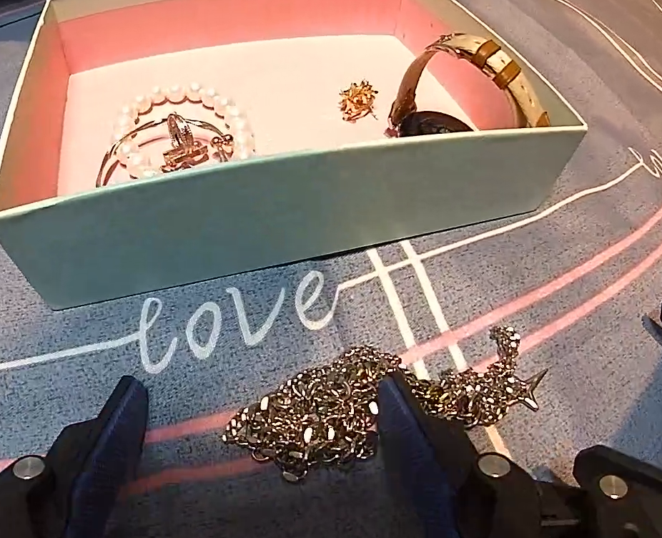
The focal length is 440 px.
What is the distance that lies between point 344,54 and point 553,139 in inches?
5.27

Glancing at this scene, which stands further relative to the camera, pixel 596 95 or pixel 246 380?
pixel 596 95

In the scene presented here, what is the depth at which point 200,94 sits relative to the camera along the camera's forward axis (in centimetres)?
18.3

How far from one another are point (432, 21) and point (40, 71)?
0.643ft

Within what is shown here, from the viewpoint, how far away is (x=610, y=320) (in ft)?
0.486

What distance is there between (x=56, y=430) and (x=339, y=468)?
0.262 feet

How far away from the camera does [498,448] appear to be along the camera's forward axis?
4.79 inches

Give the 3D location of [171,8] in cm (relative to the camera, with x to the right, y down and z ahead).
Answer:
(-7.6, -13.4, 18.4)

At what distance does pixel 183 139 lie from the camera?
16.6cm

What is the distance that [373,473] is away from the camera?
111 mm

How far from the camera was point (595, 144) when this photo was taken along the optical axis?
20.5 cm

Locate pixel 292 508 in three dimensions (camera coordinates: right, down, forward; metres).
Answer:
(-0.008, 0.062, 0.102)

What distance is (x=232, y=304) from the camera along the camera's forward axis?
13.2cm

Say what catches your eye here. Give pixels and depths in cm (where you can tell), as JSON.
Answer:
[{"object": "strap watch", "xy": [465, 86], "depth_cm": 20.5}, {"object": "thin bangle", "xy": [121, 158]}, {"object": "pale green box", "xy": [264, 215], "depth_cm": 12.0}, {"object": "pearl bracelet", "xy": [195, 92]}, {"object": "small gold brooch", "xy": [359, 101], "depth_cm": 19.4}, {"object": "silver chain necklace", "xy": [336, 416]}]

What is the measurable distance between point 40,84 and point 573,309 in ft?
0.734

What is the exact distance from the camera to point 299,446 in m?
0.112

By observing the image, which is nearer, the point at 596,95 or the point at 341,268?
the point at 341,268

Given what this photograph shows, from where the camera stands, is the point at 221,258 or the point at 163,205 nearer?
the point at 163,205
